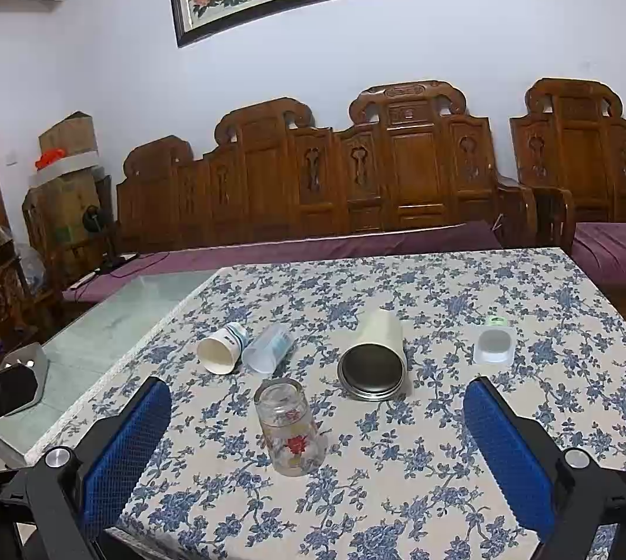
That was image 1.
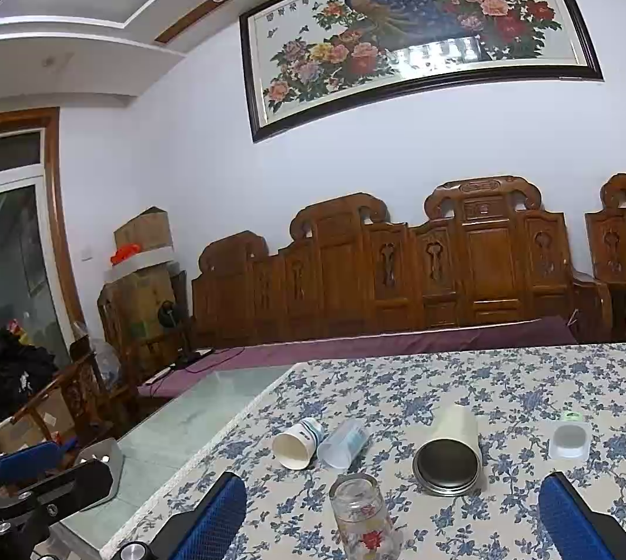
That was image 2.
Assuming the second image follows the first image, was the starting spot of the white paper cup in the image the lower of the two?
no
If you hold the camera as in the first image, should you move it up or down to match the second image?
up
